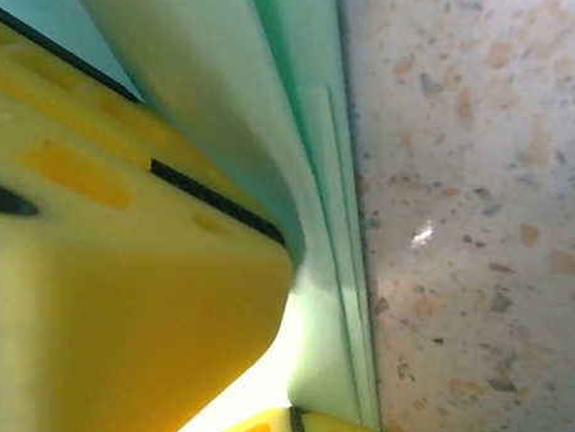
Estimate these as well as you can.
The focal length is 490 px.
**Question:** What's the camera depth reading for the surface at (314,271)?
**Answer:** 7.1 centimeters

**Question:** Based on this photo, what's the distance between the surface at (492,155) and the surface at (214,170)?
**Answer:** 3.9 centimeters

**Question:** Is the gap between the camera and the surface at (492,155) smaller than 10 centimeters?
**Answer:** yes

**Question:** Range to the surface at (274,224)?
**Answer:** 7.0 centimeters

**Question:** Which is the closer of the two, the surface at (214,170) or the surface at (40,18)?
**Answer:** the surface at (214,170)

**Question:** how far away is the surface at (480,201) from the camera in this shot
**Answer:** 5.4 centimeters

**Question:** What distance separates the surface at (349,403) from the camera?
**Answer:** 7.8 centimeters

